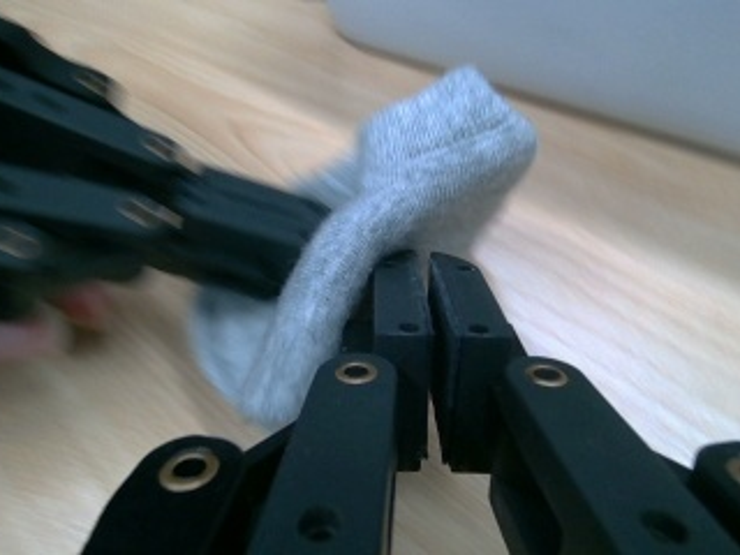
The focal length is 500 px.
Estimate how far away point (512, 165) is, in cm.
9.5
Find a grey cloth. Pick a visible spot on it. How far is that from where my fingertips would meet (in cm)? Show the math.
Where the fingertips would meet: pixel (420, 306), depth ≈ 11.2 cm
Grey cloth: pixel (412, 193), depth ≈ 9.2 cm
Ahead = object depth - fingertip depth = 9.2 - 11.2 = -2.0 cm
Right of the fingertips ≈ -0.3 cm
Down from the fingertips ≈ -2.2 cm
Straight-line distance = √(ahead² + right² + down²) = √((-2.0)² + (-0.3)² + (-2.2)²) = 3.0 cm
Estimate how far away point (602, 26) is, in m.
0.14
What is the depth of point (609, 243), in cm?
14.1
